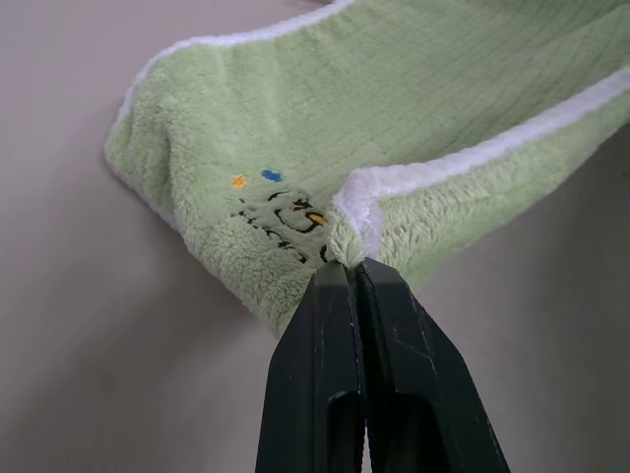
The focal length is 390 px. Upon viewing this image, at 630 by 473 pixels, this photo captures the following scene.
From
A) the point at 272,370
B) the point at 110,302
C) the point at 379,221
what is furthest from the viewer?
the point at 110,302

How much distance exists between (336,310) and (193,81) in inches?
6.11

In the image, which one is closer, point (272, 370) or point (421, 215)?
point (272, 370)

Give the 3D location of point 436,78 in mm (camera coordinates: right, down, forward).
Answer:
(70, -92, 222)

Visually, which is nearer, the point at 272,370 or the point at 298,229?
the point at 272,370

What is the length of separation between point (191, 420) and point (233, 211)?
0.250 ft

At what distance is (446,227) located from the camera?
0.394ft

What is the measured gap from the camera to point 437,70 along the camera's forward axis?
0.23m

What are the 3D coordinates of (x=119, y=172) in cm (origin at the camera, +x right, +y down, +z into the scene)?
(-9.1, -3.0, 18.0)

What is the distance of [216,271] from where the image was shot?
0.436 feet

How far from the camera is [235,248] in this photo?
130 millimetres

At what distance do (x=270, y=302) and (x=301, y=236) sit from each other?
0.03 meters

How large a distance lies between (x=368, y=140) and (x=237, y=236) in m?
0.10

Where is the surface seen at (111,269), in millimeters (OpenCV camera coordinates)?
(-84, 13, 160)

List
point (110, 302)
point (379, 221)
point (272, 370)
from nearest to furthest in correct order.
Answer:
point (272, 370), point (379, 221), point (110, 302)

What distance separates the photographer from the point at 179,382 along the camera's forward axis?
0.14 metres

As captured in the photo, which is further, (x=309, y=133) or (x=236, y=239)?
(x=309, y=133)

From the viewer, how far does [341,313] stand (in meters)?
0.07

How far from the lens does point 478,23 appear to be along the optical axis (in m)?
0.25

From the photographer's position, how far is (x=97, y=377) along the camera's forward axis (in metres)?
0.14

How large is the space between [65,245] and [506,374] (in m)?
0.19

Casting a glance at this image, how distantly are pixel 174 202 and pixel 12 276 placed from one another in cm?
7.5

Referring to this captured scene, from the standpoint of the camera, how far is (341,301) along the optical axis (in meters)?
0.07
